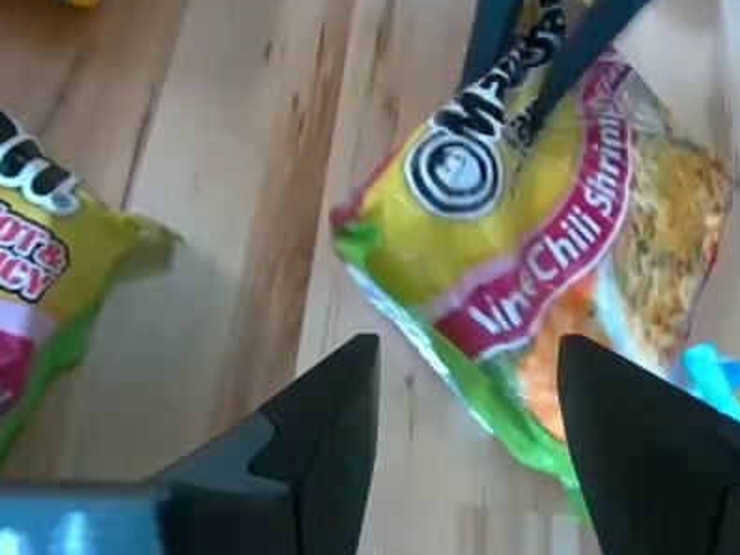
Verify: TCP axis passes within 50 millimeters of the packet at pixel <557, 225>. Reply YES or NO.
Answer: YES
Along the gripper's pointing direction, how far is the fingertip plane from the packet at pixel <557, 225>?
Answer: 2.0 inches
